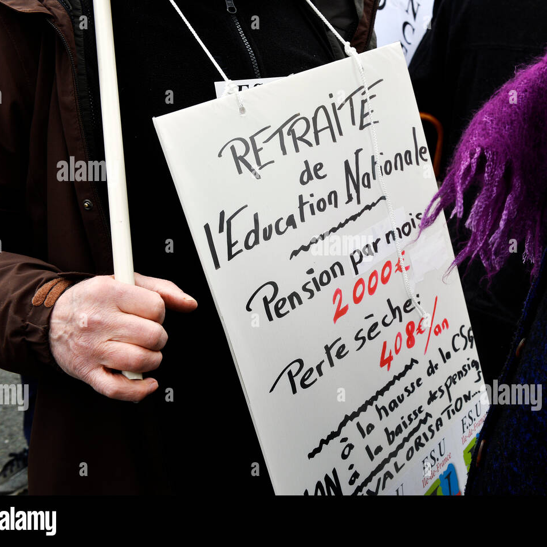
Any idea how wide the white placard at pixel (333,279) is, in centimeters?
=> 23.9
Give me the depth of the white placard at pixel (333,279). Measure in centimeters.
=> 69.8
